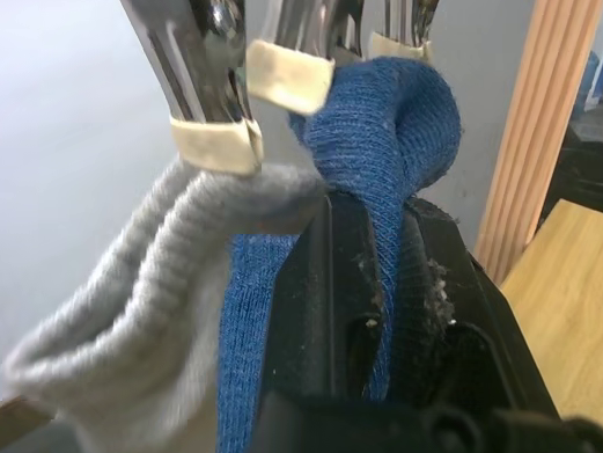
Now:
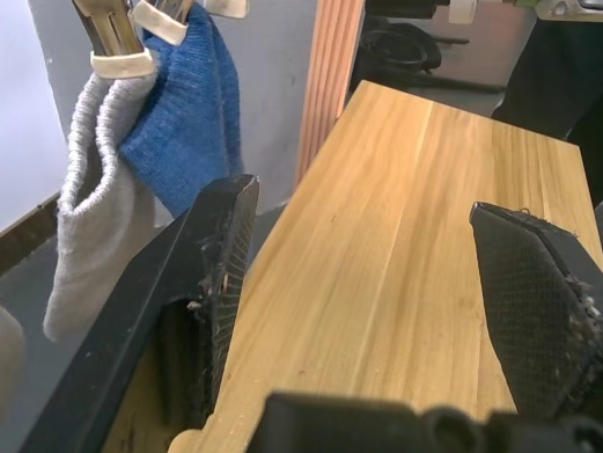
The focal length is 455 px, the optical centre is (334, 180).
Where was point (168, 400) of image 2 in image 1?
on the gripper
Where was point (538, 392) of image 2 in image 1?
on the gripper
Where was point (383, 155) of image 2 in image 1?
[596, 307]
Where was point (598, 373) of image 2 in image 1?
on the gripper
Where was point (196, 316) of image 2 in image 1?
on the gripper
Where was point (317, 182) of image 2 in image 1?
hidden
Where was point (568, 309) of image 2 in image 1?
on the gripper
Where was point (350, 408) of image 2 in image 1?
on the gripper
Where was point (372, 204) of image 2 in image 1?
[579, 383]
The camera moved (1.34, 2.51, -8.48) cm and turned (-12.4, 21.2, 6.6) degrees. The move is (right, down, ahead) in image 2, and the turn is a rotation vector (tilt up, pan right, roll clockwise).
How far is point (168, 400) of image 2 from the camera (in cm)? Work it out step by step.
Match in image 1: it moves with the camera, so can't triangulate
Depth by eye ≈ 6.3 cm
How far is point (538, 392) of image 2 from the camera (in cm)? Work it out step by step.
Match in image 1: it moves with the camera, so can't triangulate
Depth by eye ≈ 7.1 cm
